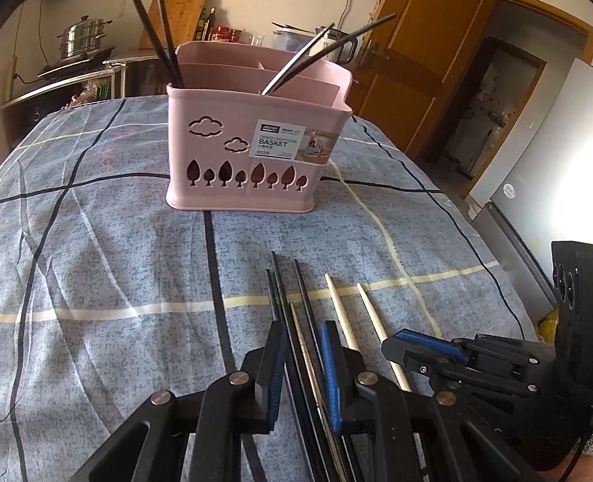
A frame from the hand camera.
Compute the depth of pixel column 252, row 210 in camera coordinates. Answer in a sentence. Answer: Looking through the camera, pixel column 252, row 210 is about 9.3 inches away.
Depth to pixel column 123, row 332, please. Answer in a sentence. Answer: Pixel column 123, row 332 has a depth from the camera of 5.0 inches.
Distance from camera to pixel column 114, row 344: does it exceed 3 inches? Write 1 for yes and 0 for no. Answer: 1
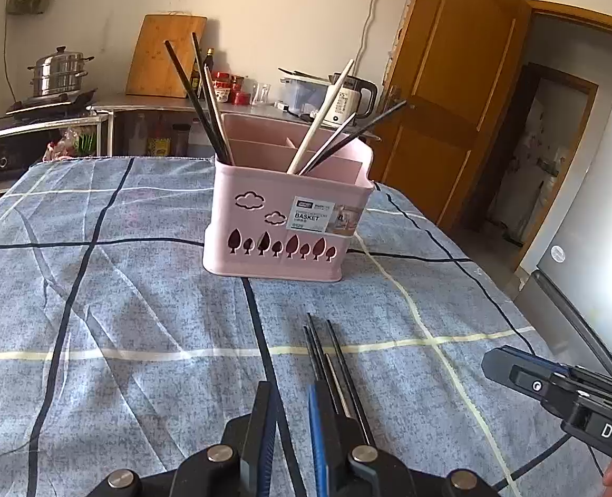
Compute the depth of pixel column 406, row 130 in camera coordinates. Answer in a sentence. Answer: Looking through the camera, pixel column 406, row 130 is about 59.5 inches away.
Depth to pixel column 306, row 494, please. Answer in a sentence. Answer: Pixel column 306, row 494 has a depth from the camera of 5.8 inches.
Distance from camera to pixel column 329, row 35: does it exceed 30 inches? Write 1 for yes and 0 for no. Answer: 1
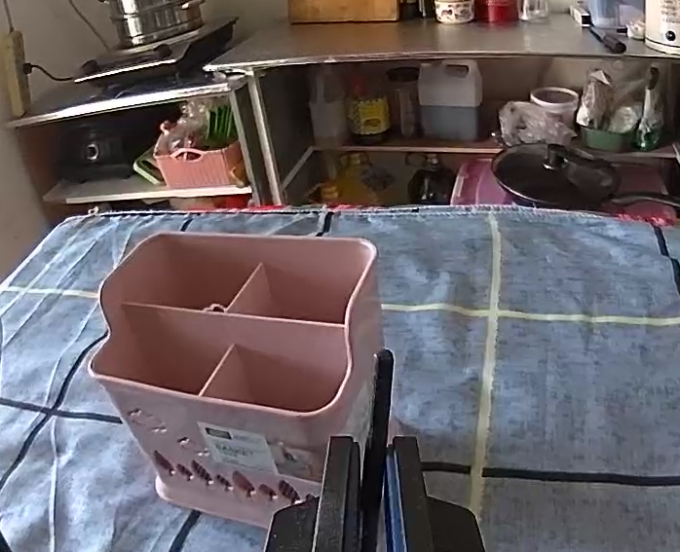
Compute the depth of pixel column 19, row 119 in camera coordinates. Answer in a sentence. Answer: Looking through the camera, pixel column 19, row 119 is about 56.7 inches away.
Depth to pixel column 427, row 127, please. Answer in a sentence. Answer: Pixel column 427, row 127 has a depth from the camera of 61.7 inches.
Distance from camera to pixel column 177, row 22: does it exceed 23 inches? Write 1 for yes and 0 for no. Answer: 1
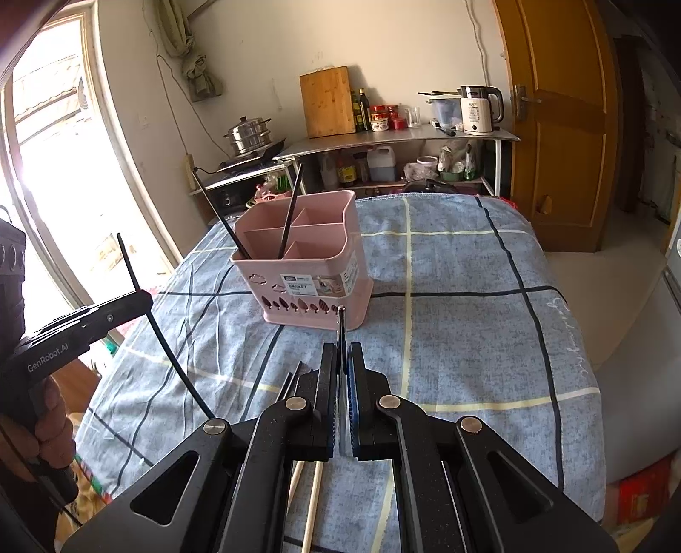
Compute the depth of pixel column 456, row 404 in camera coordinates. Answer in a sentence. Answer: Looking through the camera, pixel column 456, row 404 is about 8.5 inches away.
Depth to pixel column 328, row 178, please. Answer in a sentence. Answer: Pixel column 328, row 178 has a depth from the camera of 60.6 inches.
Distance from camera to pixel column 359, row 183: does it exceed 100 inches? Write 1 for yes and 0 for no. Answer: 0
